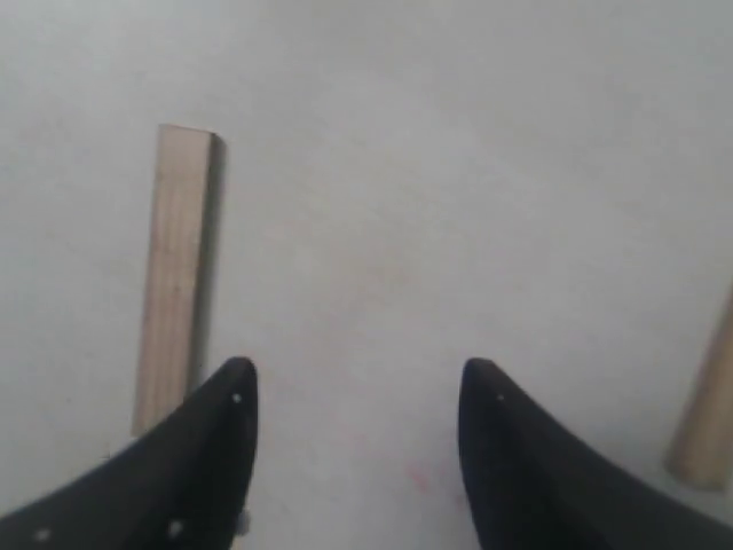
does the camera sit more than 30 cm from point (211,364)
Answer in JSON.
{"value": false}
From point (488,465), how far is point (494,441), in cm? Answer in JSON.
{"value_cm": 0.6}
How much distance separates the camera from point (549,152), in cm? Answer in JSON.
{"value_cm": 20.2}
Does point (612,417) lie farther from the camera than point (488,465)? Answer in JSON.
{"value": true}
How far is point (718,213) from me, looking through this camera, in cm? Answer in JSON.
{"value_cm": 20.2}
